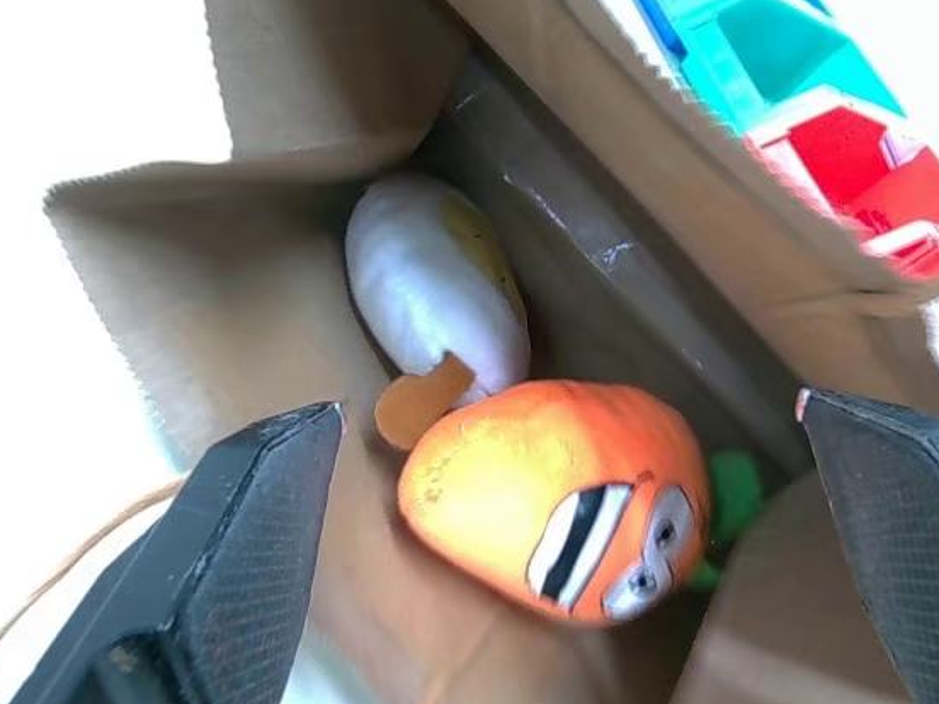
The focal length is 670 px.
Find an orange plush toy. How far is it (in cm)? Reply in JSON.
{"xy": [558, 488], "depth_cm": 15.6}
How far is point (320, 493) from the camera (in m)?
0.097
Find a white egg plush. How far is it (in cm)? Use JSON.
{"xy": [429, 276], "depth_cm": 20.2}
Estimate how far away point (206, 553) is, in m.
0.062
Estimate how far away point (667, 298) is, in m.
0.219
